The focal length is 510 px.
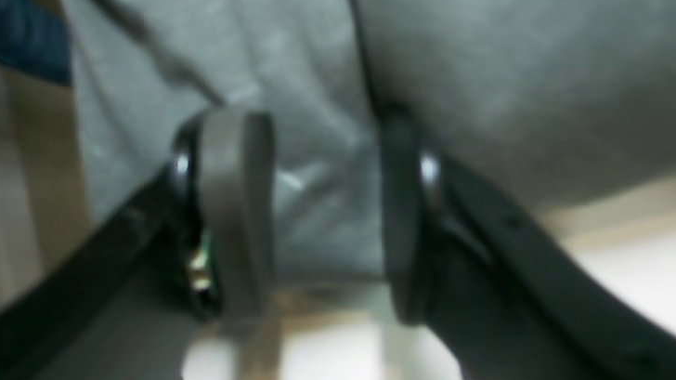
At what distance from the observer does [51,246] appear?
51.70 inches

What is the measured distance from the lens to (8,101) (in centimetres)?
140.3

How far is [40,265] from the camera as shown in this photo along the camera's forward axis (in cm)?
132.8

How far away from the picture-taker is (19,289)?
127.5 cm

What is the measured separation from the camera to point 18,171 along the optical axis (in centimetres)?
135.9
